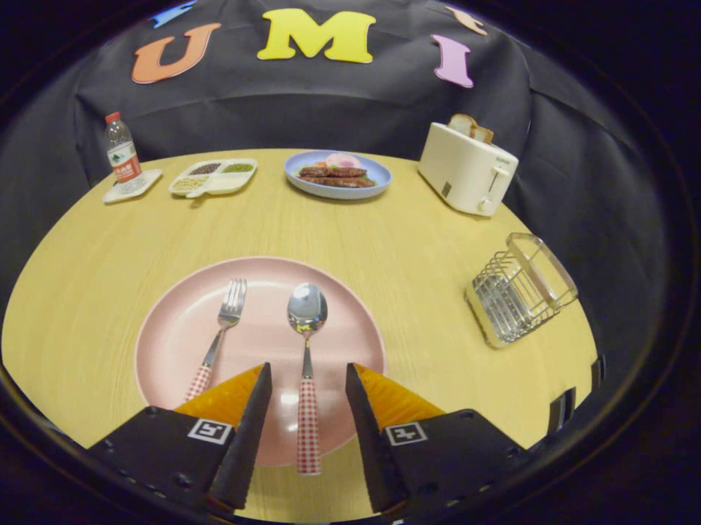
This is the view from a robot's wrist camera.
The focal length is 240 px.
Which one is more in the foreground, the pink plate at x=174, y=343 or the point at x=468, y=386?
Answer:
the pink plate at x=174, y=343
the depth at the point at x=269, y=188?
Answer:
0.376 meters
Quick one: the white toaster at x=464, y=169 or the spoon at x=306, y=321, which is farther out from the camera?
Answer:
the white toaster
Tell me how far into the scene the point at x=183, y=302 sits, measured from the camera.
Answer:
0.176 meters
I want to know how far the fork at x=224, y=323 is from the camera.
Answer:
0.181 meters
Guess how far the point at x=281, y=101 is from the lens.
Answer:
0.505 meters
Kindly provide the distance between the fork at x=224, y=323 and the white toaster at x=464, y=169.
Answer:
0.458 meters
